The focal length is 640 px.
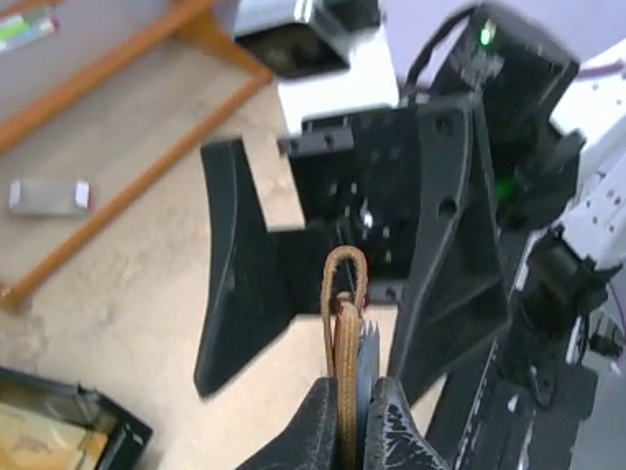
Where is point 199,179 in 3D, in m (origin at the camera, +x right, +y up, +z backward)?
(-0.139, 0.067, -0.831)

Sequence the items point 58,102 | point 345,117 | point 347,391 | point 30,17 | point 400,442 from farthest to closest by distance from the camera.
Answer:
point 30,17
point 58,102
point 345,117
point 347,391
point 400,442

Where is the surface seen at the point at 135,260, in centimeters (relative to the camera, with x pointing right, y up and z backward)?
(-19.5, -3.0, -74.3)

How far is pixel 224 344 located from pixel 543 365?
50.1cm

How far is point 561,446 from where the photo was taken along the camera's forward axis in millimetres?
625

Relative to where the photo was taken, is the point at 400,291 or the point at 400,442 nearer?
the point at 400,442

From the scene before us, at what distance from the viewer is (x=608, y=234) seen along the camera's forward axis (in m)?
0.58

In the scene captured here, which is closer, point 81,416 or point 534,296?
point 81,416

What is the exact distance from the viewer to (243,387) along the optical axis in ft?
2.14

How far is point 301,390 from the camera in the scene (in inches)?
25.89

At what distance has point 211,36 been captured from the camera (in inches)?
38.12

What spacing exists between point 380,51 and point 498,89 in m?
0.07

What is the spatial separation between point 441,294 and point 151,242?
22.31 inches

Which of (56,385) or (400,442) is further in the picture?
(56,385)

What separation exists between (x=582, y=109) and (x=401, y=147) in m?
0.19

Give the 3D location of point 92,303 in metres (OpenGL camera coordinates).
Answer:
(-0.230, -0.073, -0.703)

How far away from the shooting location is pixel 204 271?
0.74 meters

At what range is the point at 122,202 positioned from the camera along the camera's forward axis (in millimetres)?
781

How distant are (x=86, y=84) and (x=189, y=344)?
0.28 metres

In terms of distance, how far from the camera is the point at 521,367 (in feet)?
2.23

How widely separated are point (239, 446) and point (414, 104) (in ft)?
1.46

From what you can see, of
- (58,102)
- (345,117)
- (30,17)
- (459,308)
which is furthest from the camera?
(30,17)

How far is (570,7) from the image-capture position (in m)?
0.77
